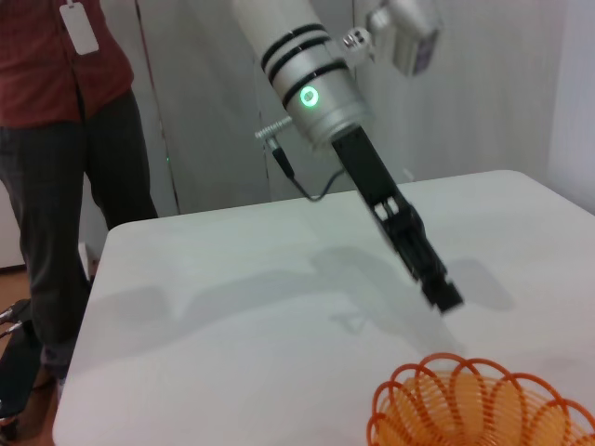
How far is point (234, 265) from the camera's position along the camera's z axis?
656 millimetres

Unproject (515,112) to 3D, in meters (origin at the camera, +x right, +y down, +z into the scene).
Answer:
(0.343, -0.181, 0.920)

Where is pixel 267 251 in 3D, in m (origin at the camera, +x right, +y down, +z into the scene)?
(-0.045, 0.033, 0.683)

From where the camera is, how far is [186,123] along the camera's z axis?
1.635 metres

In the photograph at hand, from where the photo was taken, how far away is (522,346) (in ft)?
1.664

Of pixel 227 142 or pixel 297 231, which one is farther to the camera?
pixel 227 142

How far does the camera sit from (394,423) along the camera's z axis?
1.163 ft

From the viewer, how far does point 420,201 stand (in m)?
0.799

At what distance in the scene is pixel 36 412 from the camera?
122.2 centimetres

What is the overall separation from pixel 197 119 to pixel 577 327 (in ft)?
4.272

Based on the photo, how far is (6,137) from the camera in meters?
0.946

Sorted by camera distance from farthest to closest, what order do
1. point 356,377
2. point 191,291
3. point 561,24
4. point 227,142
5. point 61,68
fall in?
point 227,142 → point 61,68 → point 561,24 → point 191,291 → point 356,377

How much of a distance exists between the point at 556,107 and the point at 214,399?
638 mm

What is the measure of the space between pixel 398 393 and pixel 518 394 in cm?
7.6

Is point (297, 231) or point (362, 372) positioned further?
point (297, 231)

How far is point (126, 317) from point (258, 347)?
15.1 cm

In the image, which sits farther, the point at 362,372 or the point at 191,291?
the point at 191,291

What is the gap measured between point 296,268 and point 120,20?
3.634 feet

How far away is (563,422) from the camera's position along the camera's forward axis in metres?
0.342

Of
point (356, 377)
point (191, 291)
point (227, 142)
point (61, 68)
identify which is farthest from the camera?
point (227, 142)

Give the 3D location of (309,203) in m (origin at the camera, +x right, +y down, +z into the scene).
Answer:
(0.007, -0.030, 0.808)

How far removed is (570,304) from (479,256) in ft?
0.383

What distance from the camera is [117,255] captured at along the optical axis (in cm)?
69.4
